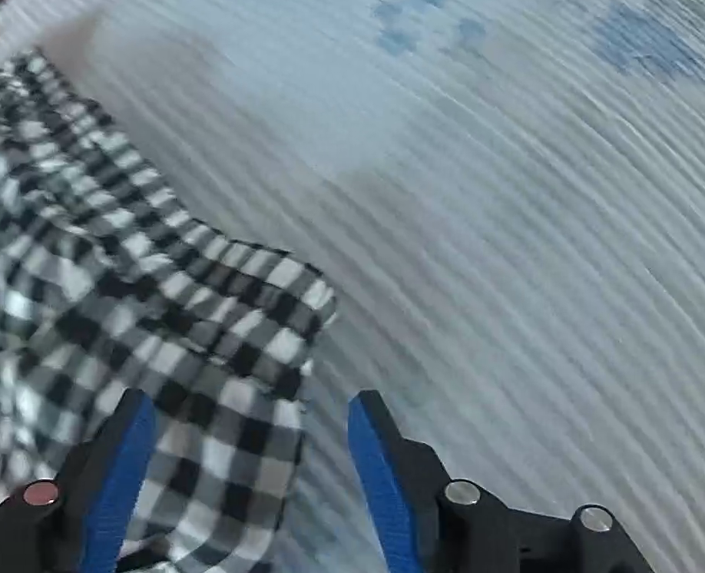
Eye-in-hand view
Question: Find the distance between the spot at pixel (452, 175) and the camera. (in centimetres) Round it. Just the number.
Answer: 18

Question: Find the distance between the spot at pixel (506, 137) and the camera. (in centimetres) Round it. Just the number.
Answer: 19

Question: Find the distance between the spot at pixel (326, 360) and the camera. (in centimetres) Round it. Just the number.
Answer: 17

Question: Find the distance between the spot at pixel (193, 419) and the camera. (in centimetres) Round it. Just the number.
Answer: 14

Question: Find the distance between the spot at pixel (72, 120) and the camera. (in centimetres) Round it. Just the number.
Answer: 19

